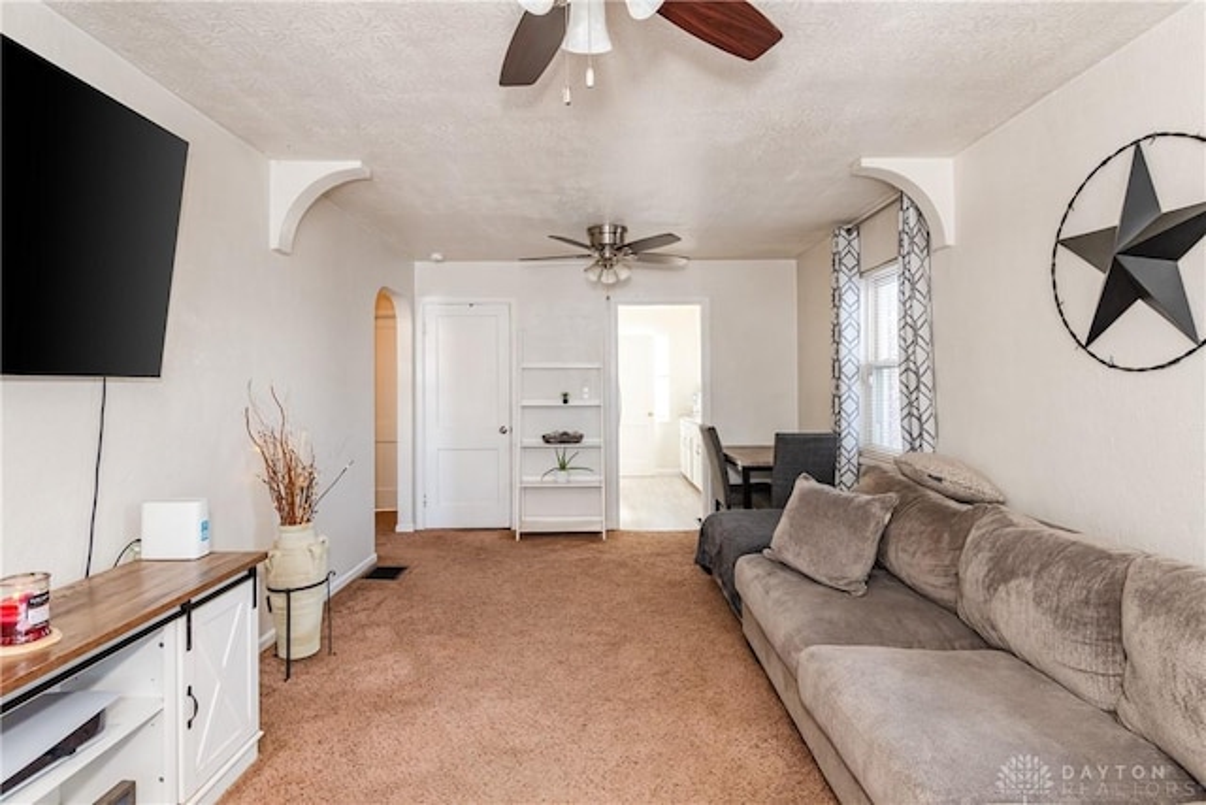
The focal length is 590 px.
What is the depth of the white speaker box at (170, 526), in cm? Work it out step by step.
Edges: (140, 531), (210, 531)
Actual span ≈ 24.1 cm
Span in the image = 210 - 140 = 70 px
Distance from the camera = focal length · actual span / span in the image = 590 · 24.1 / 70 = 203.1 cm
